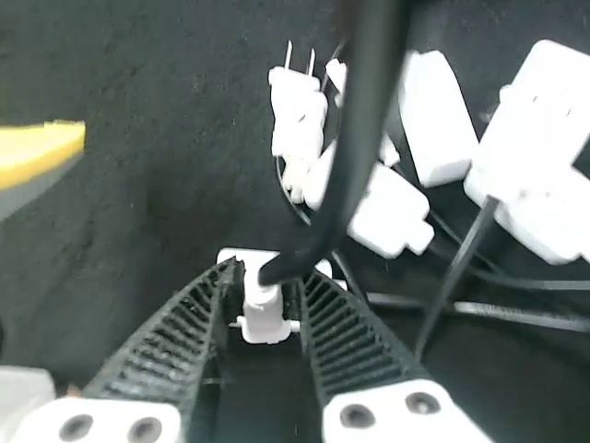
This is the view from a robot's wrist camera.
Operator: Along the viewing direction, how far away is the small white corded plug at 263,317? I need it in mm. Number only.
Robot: 126
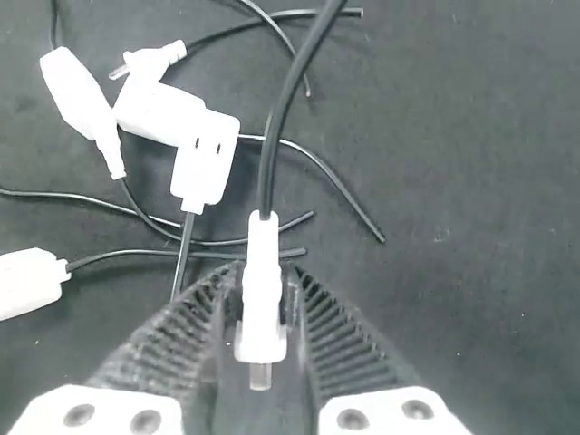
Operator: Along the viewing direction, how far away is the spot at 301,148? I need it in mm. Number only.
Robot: 251
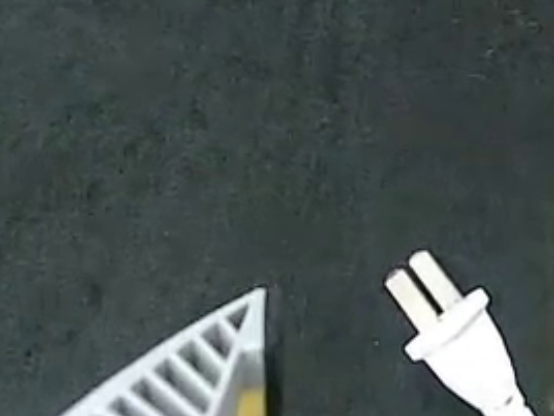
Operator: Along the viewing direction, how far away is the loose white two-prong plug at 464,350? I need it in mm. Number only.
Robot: 218
